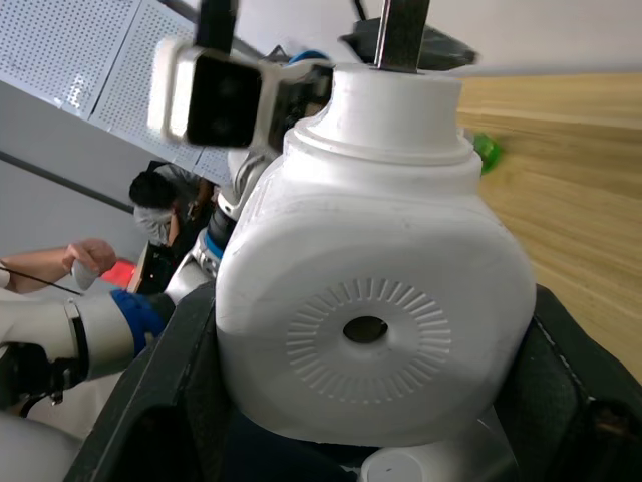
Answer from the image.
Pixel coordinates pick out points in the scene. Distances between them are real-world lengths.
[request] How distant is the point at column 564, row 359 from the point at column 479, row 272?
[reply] 0.8 inches
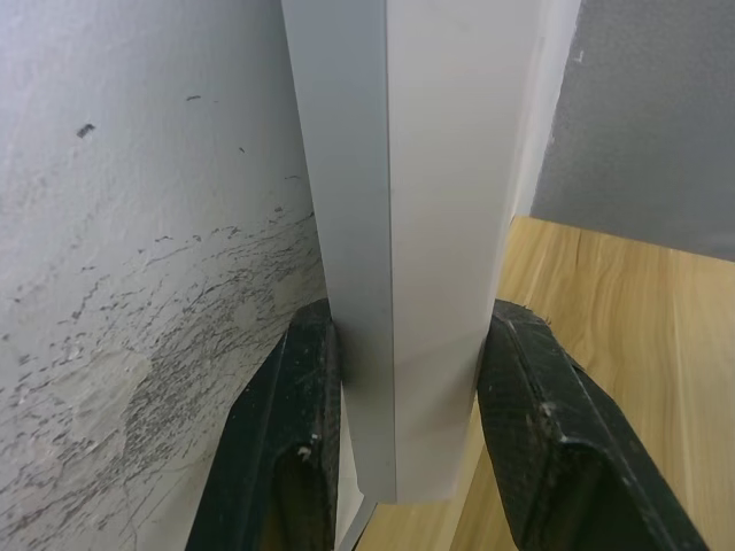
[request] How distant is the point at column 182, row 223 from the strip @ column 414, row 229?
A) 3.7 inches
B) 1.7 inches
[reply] B
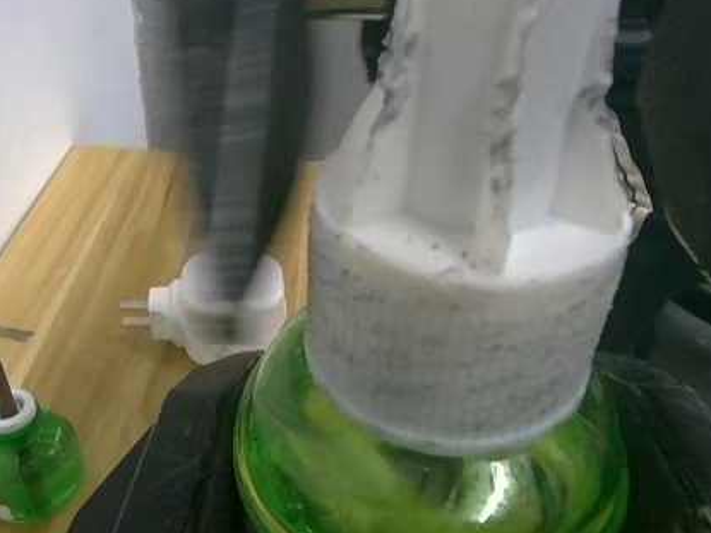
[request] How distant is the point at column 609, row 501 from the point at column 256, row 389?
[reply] 1.5 inches
